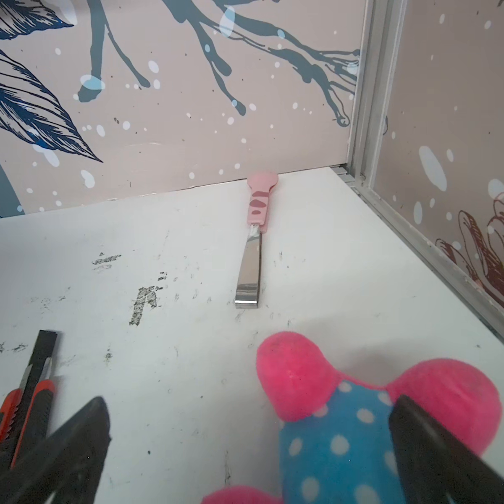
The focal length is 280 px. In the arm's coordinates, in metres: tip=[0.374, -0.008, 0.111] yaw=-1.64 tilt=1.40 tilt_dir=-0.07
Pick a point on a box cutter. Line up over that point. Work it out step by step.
Box cutter: at (9, 413)
Where the gripper would land: below the image
Error right in the image ≈ -0.167 m
Error up in the image ≈ 0.048 m
Image right, in the arm's axes = (cos(yaw), sin(yaw)) = (cos(-1.64), sin(-1.64)) = (-0.069, -0.998)
Image up, in the arm's axes = (-sin(yaw), cos(yaw)) = (0.998, -0.069)
Move = error right · image right + error up · image up = -0.167 · (-0.069, -0.998) + 0.048 · (0.998, -0.069) = (0.059, 0.163) m
Target = tip + move = (0.374, -0.008) + (0.059, 0.163) = (0.433, 0.155) m
Length of the move = √(0.059² + 0.163²) = 0.173 m
Lined up before moving (within 0.02 m)? 0.173 ≥ 0.02, so no
